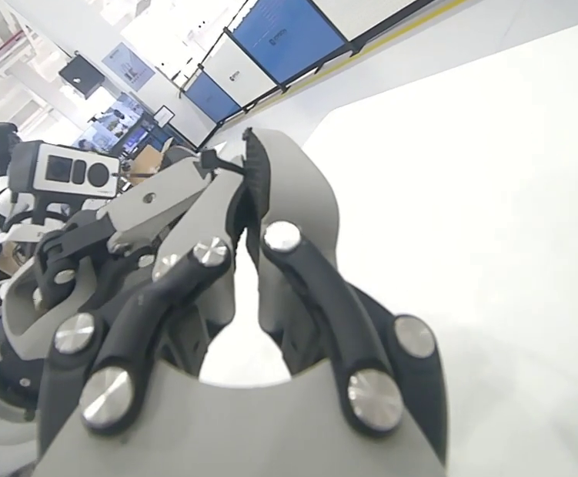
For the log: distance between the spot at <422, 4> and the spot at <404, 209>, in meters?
Estimated: 2.661 m.
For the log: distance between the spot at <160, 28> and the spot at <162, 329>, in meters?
Estimated: 6.465 m.
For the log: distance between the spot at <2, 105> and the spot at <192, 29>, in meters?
Estimated: 3.095 m.
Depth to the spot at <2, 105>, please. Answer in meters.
The spot at <2, 105> sits about 4.537 m away.
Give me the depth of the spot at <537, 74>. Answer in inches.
The depth is 12.9 in.
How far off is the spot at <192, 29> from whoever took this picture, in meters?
Its depth is about 5.058 m.
